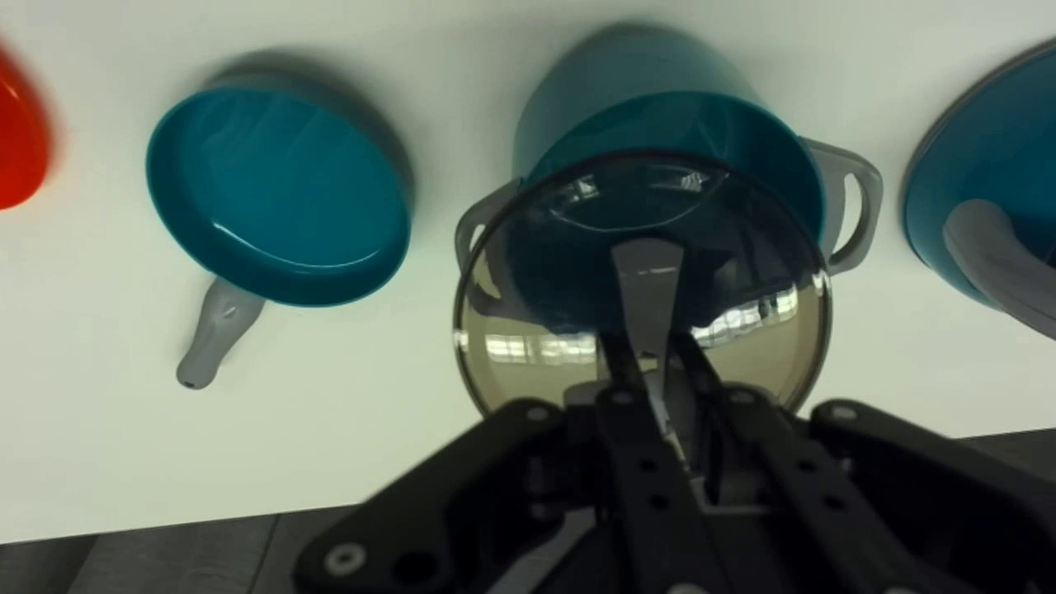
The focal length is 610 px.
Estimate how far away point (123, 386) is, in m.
0.38
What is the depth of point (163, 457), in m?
0.43
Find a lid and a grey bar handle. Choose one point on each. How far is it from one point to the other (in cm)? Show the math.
Lid: pixel (647, 246), depth ≈ 17.1 cm
Grey bar handle: pixel (841, 163), depth ≈ 20.3 cm
Difference in the image plane ≈ 7.8 cm
Depth difference = 20.3 − 17.1 = 3.2 cm
Distance = √(difference in the image plane² + depth difference²) = √(7.8² + 3.2²) = 8.4 cm
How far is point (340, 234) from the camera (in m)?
0.31
